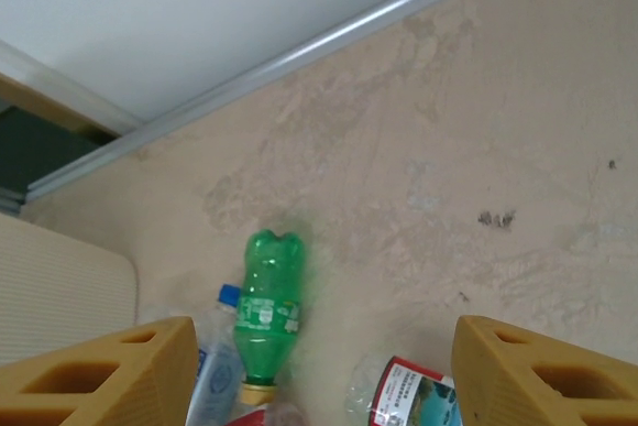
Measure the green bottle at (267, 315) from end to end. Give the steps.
True span ~ 15.4 cm
Opposite edges: (255, 405), (279, 236)
Span in pixels = sqrt((279 - 255)**2 + (405 - 236)**2) = 171 px
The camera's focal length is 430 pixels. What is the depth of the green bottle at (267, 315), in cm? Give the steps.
Depth = focal length * true span / span in pixels = 430 * 15.4 / 171 = 38.7 cm
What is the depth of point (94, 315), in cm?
50.1
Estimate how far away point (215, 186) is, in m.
0.570
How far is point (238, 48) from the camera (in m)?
0.663
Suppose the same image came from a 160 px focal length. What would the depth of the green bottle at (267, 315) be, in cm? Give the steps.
Depth = focal length * true span / span in pixels = 160 * 15.4 / 171 = 14.4 cm
